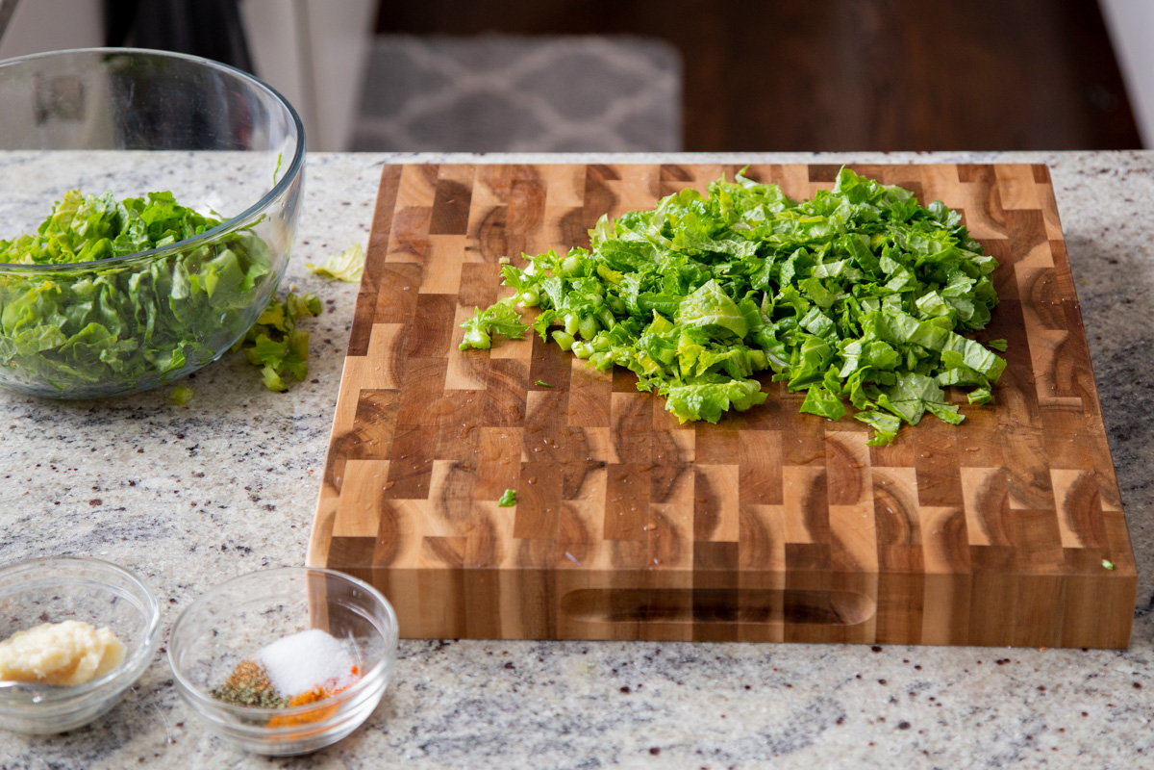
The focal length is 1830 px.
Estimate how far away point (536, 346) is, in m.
1.017
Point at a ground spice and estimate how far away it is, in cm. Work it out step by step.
Location: (313, 699)
Edges: (269, 727), (359, 676)
Span in pixels = sqrt((359 - 269)^2 + (727 - 676)^2) = 103 px
Physical span: about 4.7 cm
Distance from the camera = focal length * physical span / span in pixels = 1830 * 4.7 / 103 = 83.5 cm
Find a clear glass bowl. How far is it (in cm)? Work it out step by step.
Location: (267, 623)
Edges: (173, 669), (394, 638)
Span in pixels = sqrt((394 - 173)^2 + (669 - 638)^2) = 223 px
Physical span: about 10.7 cm
Distance from the camera = focal length * physical span / span in pixels = 1830 * 10.7 / 223 = 87.8 cm
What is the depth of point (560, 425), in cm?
95.7
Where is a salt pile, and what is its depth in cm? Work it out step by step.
Location: (307, 663)
Edges: (256, 660), (354, 663)
Span in pixels = sqrt((354 - 256)^2 + (663 - 660)^2) = 98 px
Physical span: about 4.6 cm
Distance from the camera = focal length * physical span / span in pixels = 1830 * 4.6 / 98 = 85.9 cm
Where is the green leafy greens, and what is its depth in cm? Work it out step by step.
Location: (774, 302)
Edges: (479, 312), (991, 307)
Span in pixels = sqrt((991 - 479)^2 + (312 - 307)^2) = 512 px
Physical span: about 28.0 cm
Distance from the camera = focal length * physical span / span in pixels = 1830 * 28.0 / 512 = 100.1 cm
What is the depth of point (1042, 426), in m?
0.946
